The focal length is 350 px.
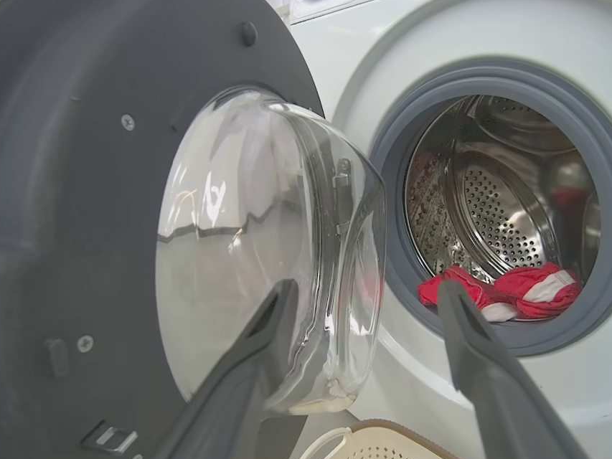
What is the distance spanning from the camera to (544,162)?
60.6 centimetres

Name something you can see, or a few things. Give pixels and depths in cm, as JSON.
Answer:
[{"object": "clothes", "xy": [508, 297], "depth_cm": 44.5}]

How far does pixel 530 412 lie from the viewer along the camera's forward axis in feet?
0.18

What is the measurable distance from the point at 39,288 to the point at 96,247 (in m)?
0.03

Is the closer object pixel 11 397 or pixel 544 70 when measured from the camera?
pixel 11 397

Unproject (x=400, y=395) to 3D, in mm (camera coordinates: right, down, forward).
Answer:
(144, 256, 526)

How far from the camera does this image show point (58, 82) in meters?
0.15

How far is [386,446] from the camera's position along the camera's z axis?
510mm

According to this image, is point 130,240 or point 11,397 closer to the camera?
point 11,397

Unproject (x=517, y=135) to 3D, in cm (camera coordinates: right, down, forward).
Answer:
(39.3, -17.7, 61.0)

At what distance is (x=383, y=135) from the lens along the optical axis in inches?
17.34

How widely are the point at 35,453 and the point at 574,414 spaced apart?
42.7 centimetres

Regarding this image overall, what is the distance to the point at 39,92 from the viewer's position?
0.488 ft

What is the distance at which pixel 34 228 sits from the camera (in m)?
0.14

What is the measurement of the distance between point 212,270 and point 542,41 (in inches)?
12.45

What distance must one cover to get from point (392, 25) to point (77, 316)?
15.32 inches

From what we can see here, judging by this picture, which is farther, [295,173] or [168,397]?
[295,173]

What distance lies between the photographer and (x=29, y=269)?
0.13 m
